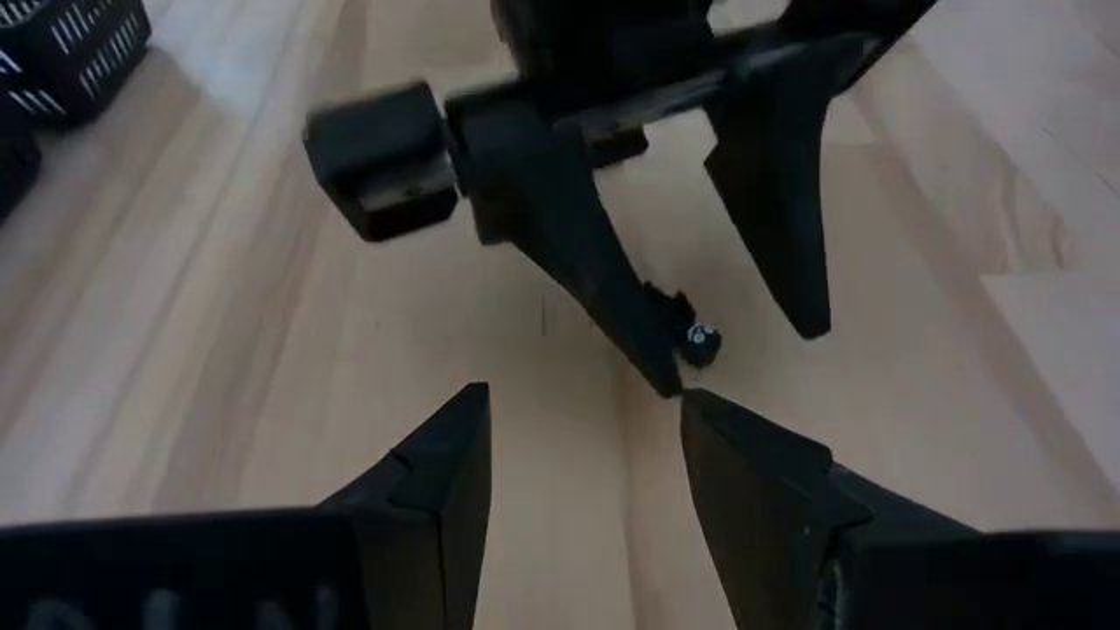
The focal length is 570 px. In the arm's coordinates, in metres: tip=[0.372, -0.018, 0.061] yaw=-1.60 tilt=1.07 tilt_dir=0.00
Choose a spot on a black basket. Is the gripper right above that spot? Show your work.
Black basket: pixel (72, 41)
Spot straight below the gripper: (612, 531)
Offset right in the picture ≈ -0.248 m
Offset up in the picture ≈ 0.220 m
Picture right, in the arm's axes = (cos(yaw), sin(yaw)) = (cos(-1.60), sin(-1.60)) = (-0.029, -1.000)
Picture up, in the arm's axes = (-sin(yaw), cos(yaw)) = (1.000, -0.029)
Move = offset right × picture right + offset up × picture up = -0.248 × (-0.029, -1.000) + 0.220 × (1.000, -0.029) = (0.227, 0.242) m
Goal = tip + move = (0.372, -0.018) + (0.227, 0.242) = (0.599, 0.224) m
Length of the move = √(0.227² + 0.242²) = 0.332 m
Lined up (within 0.02 m)? 0.332 ≥ 0.02, so no
